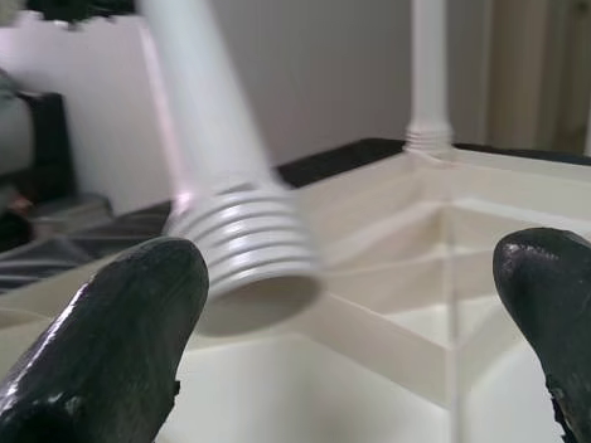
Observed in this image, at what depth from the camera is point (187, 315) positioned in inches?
3.49

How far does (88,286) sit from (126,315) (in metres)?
0.01

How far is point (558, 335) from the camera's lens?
0.261ft

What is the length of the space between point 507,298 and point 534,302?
0.035ft

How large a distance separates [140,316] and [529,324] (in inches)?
2.59

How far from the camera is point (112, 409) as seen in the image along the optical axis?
0.214 feet

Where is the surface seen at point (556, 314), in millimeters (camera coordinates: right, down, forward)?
(42, 15, 80)

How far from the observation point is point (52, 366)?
0.202ft

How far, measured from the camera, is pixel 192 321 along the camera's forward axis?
0.09 metres

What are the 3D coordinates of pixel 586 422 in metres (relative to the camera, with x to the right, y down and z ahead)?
(0.041, 0.028, 0.072)

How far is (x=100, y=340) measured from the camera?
0.218 ft

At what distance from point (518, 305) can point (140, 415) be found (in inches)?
2.65

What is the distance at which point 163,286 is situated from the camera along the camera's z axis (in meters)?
0.08

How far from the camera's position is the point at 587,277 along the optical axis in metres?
0.07

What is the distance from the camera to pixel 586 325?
2.85 inches

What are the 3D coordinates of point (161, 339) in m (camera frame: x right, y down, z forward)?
(-0.020, 0.018, 0.079)
